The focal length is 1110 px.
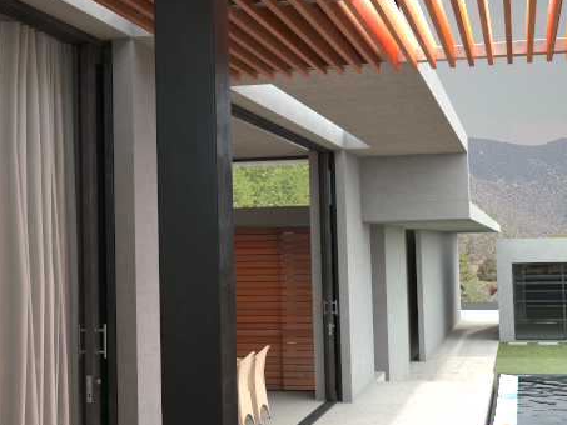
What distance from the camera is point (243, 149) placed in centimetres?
1414

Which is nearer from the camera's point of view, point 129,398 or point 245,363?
point 129,398

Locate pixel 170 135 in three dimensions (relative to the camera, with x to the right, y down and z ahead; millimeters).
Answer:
(-223, -152, 2174)

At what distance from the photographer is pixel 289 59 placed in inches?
249

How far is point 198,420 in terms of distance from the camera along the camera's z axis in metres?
2.15

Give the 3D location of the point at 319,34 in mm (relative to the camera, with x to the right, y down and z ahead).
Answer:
(196, -973, 6024)

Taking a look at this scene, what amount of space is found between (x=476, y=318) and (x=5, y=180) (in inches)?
1409

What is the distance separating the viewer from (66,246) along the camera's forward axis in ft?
20.8

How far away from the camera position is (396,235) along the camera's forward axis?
800 inches

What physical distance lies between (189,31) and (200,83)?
106mm

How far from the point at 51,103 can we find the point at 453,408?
8.87 metres

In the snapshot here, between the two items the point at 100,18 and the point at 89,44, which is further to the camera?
the point at 89,44

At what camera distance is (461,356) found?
2642cm

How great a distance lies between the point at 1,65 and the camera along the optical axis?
5765 millimetres

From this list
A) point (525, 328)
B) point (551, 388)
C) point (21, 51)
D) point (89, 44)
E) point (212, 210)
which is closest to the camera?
point (212, 210)

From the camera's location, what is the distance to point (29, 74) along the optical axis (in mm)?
5972

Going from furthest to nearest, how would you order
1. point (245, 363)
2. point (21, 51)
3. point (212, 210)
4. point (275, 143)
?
point (275, 143), point (245, 363), point (21, 51), point (212, 210)

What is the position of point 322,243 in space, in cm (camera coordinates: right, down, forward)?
(50, 40, 1468)

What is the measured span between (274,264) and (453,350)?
1018 cm

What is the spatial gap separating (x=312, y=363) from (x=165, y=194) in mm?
17049

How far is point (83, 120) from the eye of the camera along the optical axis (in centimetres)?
630

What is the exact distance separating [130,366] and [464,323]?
106ft

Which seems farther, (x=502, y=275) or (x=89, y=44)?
(x=502, y=275)
